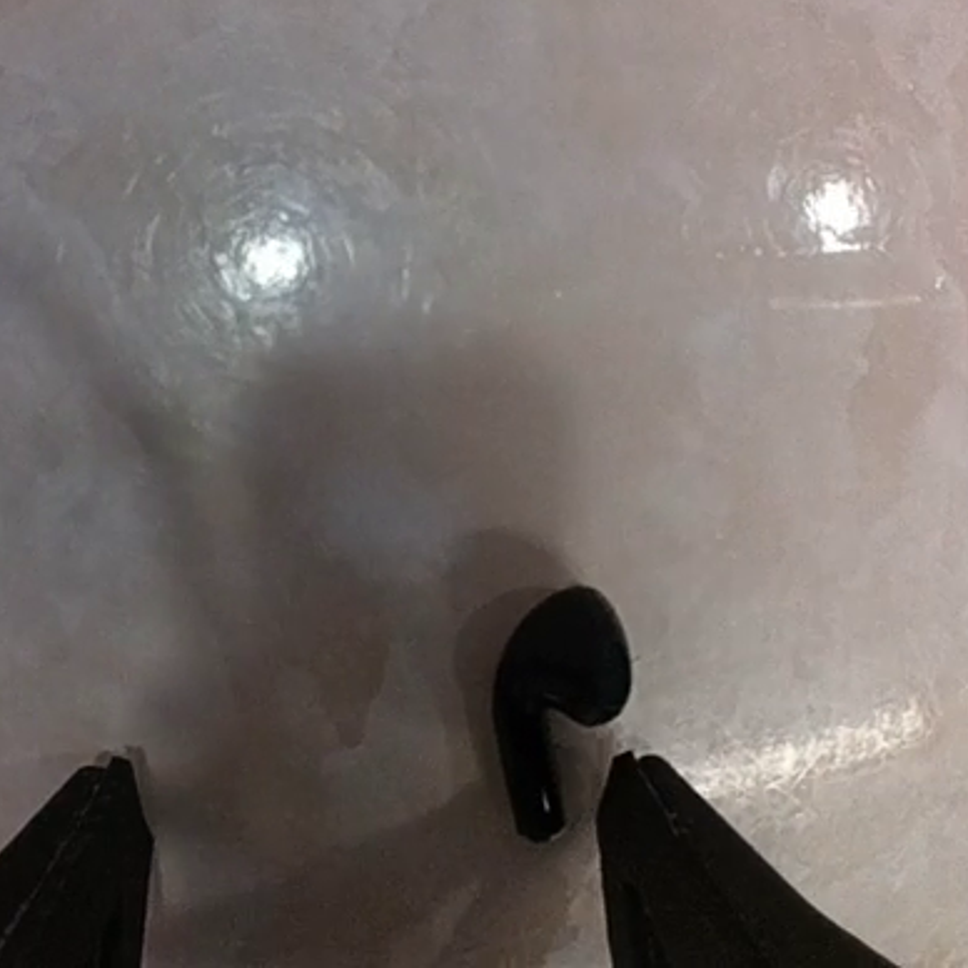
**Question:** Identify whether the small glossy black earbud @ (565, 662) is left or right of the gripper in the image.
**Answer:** right

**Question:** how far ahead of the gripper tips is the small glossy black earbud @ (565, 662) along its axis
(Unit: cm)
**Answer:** 1.0

